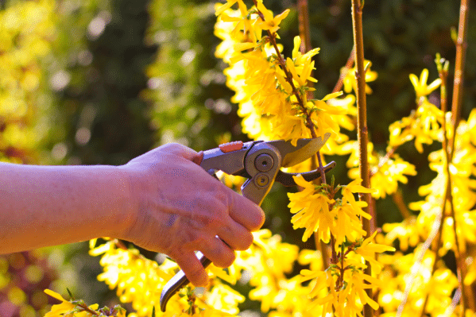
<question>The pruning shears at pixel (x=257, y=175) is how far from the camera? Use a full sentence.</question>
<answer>From the viewpoint of this photo, the pruning shears at pixel (x=257, y=175) is 52.0 cm away.</answer>
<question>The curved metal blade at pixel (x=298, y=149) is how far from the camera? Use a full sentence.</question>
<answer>From the viewpoint of this photo, the curved metal blade at pixel (x=298, y=149) is 51.6 cm away.</answer>
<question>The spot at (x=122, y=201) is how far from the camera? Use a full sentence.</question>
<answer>From the viewpoint of this photo, the spot at (x=122, y=201) is 44.3 cm away.</answer>
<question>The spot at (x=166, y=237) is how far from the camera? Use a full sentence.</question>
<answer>From the viewpoint of this photo, the spot at (x=166, y=237) is 46.6 cm away.</answer>
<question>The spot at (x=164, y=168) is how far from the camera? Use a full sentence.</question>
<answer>From the viewpoint of this photo, the spot at (x=164, y=168) is 46.8 cm away.</answer>
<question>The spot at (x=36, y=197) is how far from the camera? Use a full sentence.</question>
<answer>From the viewpoint of this photo, the spot at (x=36, y=197) is 42.2 cm away.</answer>
